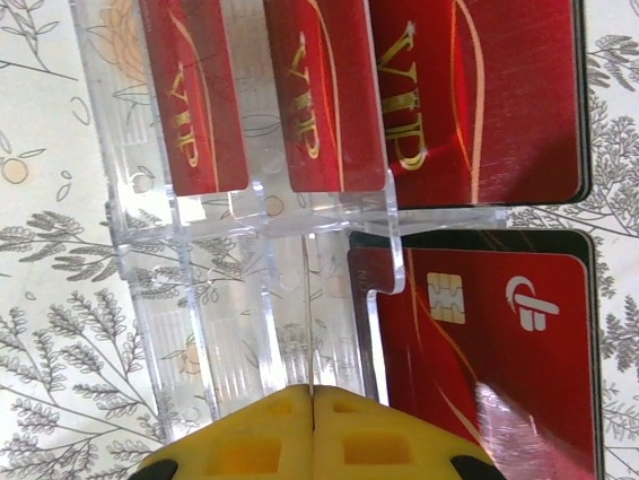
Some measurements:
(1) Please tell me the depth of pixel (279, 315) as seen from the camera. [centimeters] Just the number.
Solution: 18.2
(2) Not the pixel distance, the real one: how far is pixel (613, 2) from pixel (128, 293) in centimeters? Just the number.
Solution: 23.4
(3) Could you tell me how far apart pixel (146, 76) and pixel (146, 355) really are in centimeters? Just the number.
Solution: 11.0
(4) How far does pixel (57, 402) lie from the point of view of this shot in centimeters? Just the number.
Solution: 17.6
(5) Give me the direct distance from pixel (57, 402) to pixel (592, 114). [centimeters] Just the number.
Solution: 25.7
